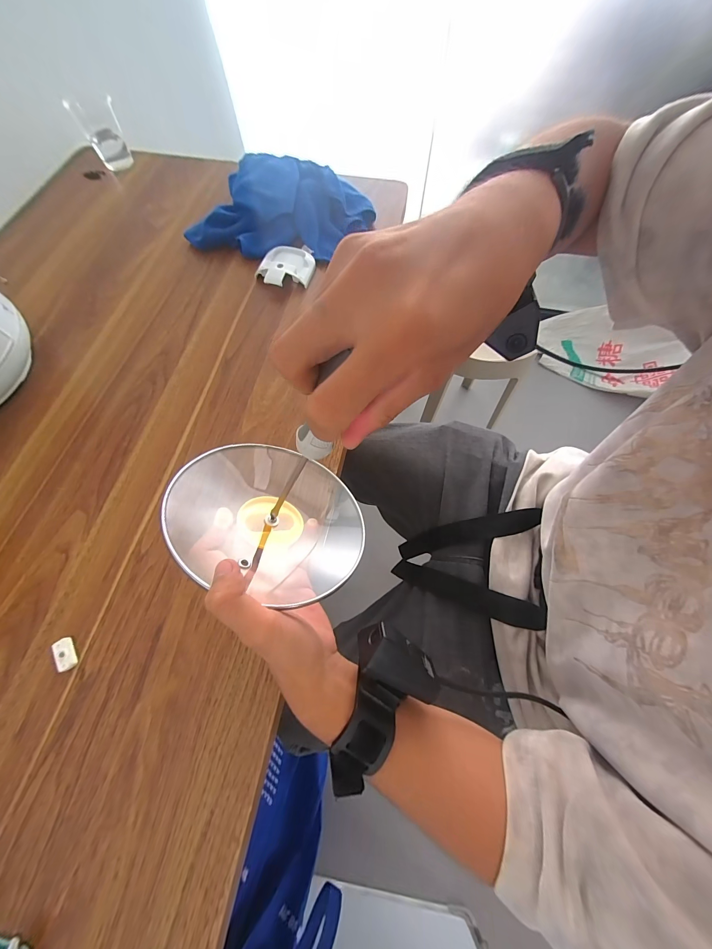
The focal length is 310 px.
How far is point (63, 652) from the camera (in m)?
0.26
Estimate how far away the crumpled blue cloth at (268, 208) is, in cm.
45.4
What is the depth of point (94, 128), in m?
0.51
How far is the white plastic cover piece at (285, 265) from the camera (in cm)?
43.0
